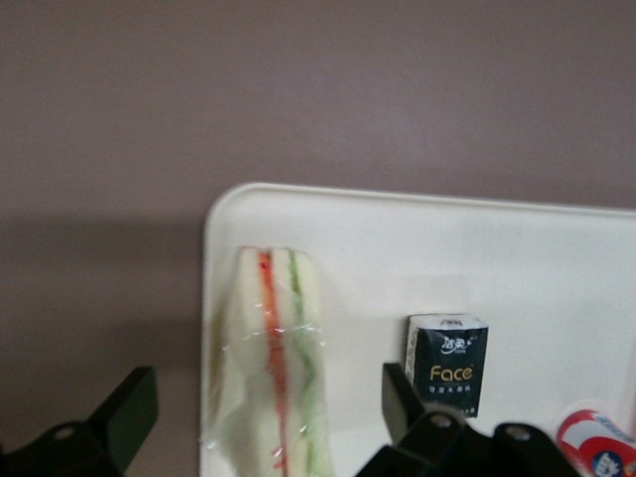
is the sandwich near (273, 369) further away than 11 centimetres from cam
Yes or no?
yes
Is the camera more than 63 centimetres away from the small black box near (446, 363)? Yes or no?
no
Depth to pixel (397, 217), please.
28.3 centimetres
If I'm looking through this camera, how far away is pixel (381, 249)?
28.5 centimetres
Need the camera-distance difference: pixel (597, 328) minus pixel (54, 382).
6.5 centimetres
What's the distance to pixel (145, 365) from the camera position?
26.9 centimetres
